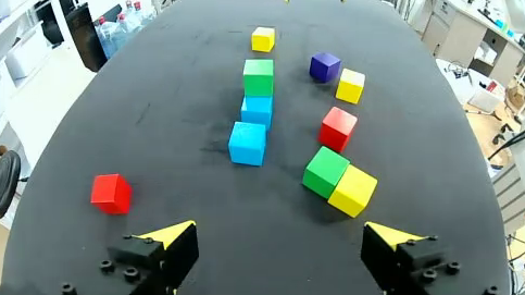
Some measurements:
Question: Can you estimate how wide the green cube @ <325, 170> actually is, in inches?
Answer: 1 in

